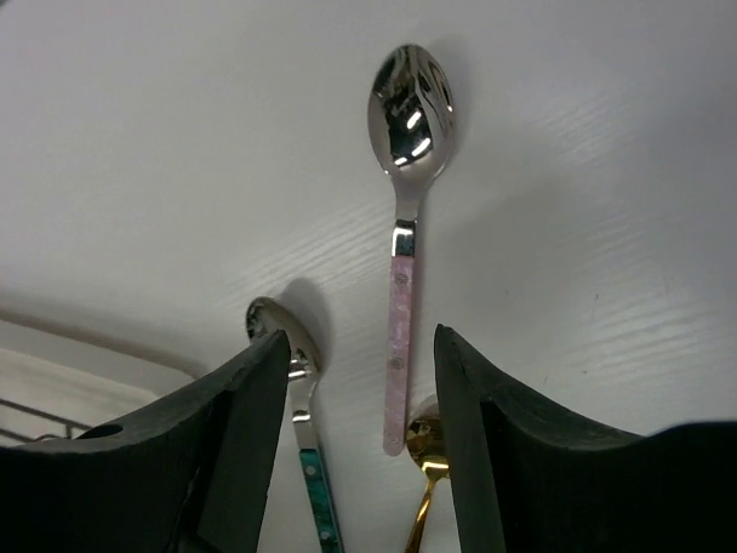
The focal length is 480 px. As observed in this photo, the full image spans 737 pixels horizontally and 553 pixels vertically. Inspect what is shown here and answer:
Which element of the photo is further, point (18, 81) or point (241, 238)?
point (18, 81)

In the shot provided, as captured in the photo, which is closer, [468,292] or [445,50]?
[445,50]

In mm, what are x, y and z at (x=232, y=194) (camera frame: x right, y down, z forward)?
(-76, -46, 267)

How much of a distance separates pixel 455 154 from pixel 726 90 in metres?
0.11

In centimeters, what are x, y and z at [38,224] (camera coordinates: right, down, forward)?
(-21.7, -3.4, 31.5)

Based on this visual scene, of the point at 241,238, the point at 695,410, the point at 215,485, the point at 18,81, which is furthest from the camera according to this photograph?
the point at 18,81

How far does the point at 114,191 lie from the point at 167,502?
27.4cm

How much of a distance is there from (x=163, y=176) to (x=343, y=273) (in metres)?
0.12

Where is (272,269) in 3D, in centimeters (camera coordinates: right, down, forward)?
(-5.4, -0.4, 27.1)

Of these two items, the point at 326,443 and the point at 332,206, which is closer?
the point at 332,206

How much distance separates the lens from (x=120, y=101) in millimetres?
275

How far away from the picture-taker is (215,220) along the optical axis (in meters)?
0.27

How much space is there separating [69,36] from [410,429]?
297mm

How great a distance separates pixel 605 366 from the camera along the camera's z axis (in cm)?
22.7

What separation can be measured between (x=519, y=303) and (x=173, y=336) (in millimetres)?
210

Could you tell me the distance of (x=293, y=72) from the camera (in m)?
0.24

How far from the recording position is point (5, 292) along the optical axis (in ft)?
1.10

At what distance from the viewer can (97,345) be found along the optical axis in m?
0.32

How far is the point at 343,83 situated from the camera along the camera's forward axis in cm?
23.4

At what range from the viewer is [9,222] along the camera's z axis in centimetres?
32.2

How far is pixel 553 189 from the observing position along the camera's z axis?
21.6 cm

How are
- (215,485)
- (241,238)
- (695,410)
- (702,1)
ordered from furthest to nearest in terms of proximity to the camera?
(241,238) > (695,410) > (702,1) > (215,485)

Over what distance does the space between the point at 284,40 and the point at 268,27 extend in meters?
0.01
